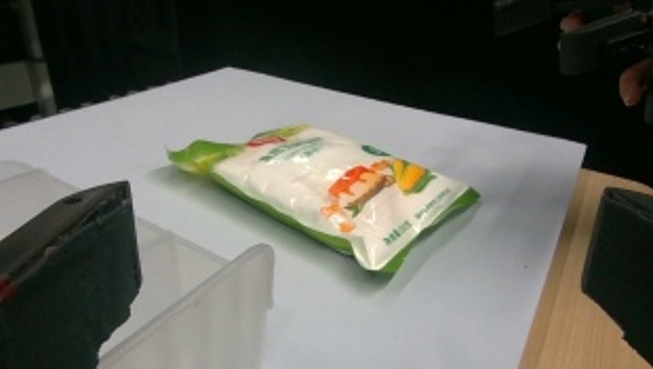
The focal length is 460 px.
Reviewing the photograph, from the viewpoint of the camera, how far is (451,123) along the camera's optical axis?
1.749 feet

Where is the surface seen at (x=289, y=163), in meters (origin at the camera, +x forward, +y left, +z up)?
(0.349, 0.028, 0.016)

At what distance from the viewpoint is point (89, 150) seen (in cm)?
41.7

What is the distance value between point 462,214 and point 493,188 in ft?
0.195

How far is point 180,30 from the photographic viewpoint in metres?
1.486

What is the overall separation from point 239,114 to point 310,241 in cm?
25.9

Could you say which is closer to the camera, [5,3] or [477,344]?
[477,344]

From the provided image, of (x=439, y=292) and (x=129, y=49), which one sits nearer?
(x=439, y=292)

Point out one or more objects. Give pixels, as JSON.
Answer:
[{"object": "clear plastic bin", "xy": [190, 340]}]

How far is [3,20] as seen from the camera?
1494 millimetres

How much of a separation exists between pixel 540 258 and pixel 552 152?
7.77 inches

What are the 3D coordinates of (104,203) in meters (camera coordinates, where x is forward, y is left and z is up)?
(0.080, 0.039, -0.003)

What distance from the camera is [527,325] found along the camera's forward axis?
0.251 m

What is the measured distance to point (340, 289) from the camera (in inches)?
10.53

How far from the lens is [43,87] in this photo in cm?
156.2

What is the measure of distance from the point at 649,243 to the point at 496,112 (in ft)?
2.730

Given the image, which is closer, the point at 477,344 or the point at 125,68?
the point at 477,344

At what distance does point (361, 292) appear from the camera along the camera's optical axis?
267mm
